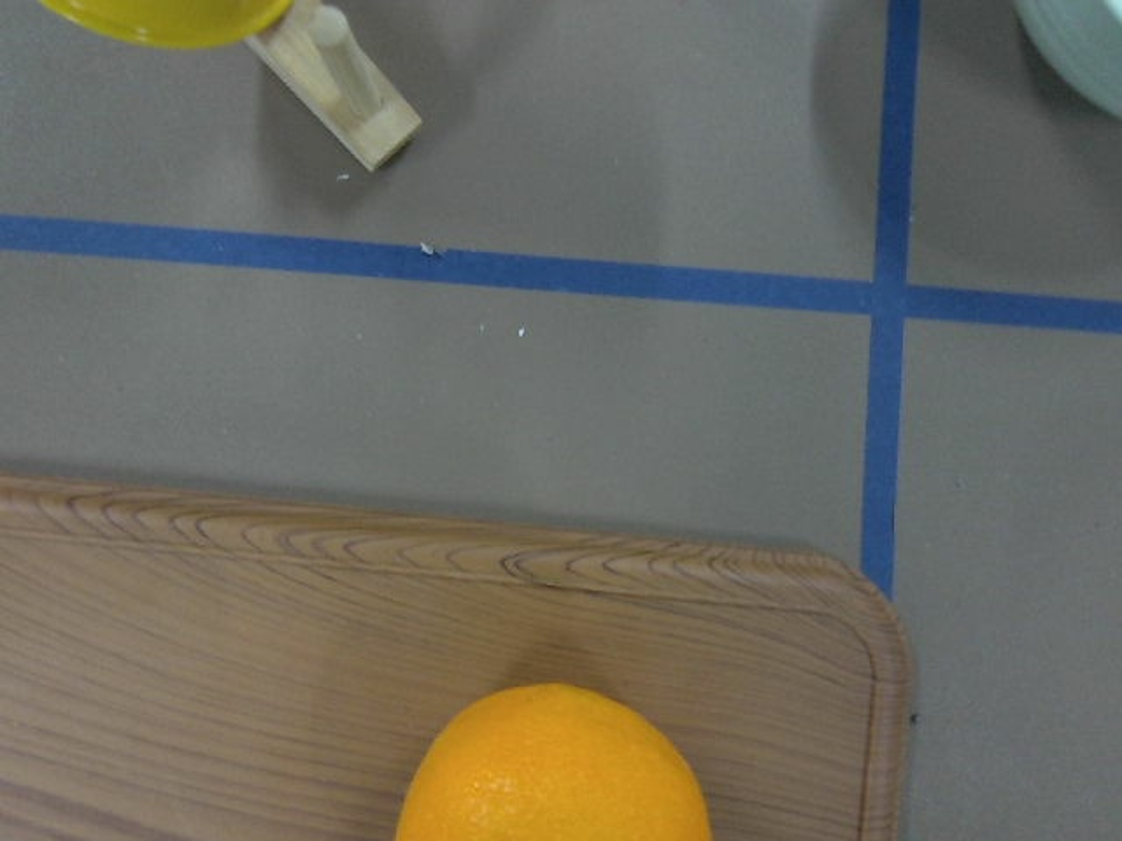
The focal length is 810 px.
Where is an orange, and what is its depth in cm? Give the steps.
Position in the image: (547, 761)
Edge pixels: (423, 762), (684, 762)
Size in pixels = 684 - 423 = 261 px
True size ≈ 6.1 cm
Depth = focal length · true size / size in pixels = 810 · 6.1 / 261 = 18.9 cm
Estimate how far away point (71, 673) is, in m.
0.214
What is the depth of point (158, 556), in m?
0.216
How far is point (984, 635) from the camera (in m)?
0.240
